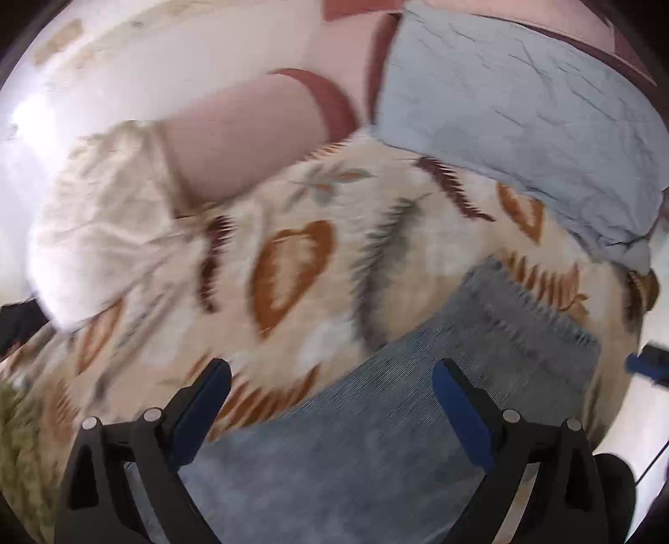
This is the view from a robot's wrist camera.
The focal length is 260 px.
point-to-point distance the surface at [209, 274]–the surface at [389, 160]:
37.0 cm
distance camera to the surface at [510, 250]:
25.6 cm
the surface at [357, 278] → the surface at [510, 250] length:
19.6 cm
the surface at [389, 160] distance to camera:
43.1 cm
